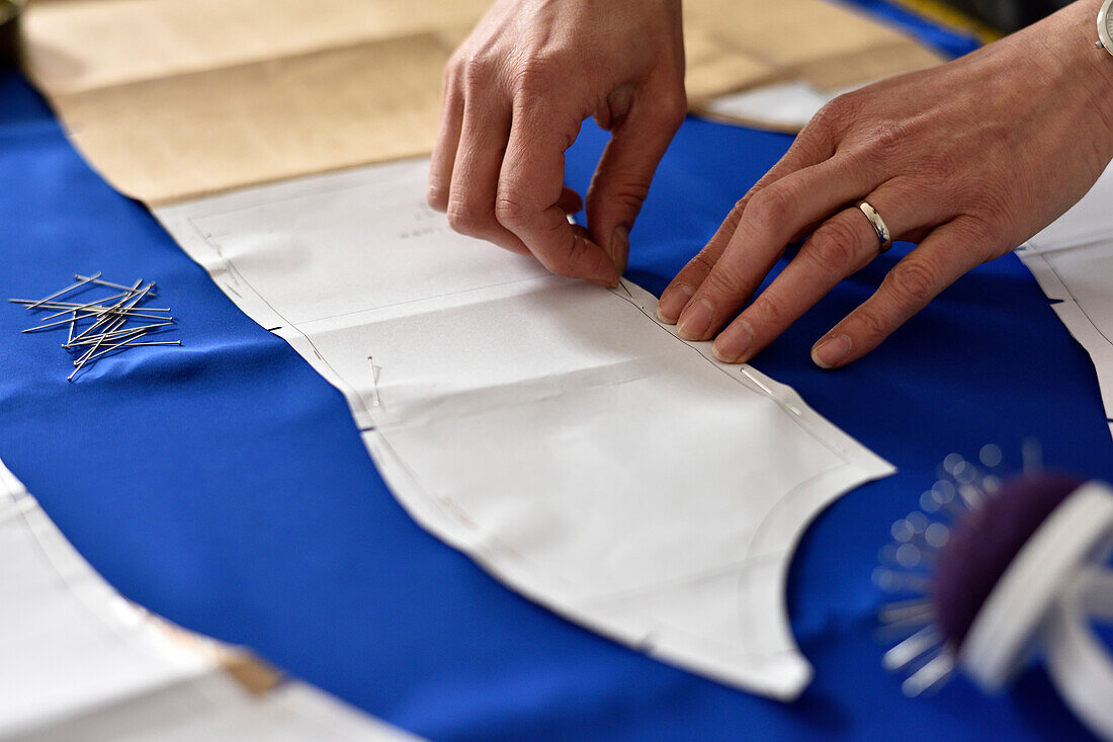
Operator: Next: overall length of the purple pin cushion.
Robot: 5.4 centimetres.
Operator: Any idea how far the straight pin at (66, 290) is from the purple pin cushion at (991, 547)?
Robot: 40.1 centimetres.
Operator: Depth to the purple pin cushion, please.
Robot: 43.2 centimetres.
